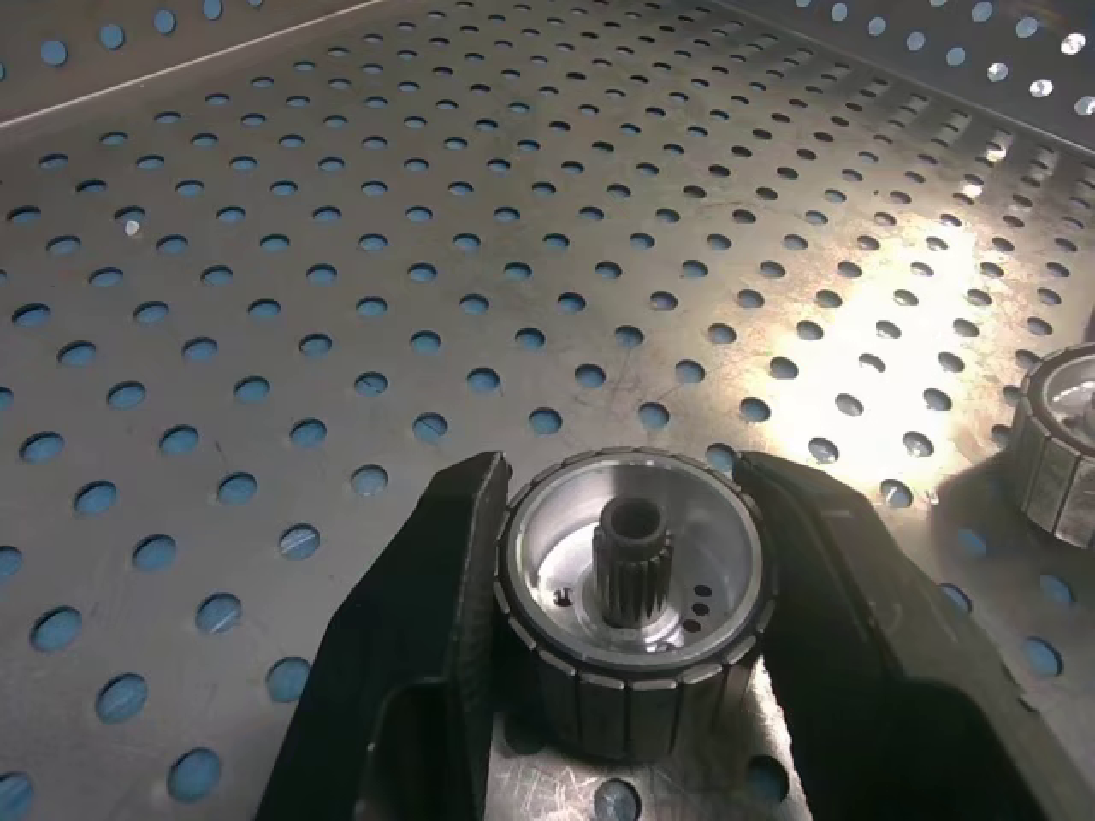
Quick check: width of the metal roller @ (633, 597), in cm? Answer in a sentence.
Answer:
The true width of the metal roller @ (633, 597) is 3 cm.
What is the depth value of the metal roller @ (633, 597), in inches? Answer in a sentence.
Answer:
The metal roller @ (633, 597) appears at a camera distance of 4 in.
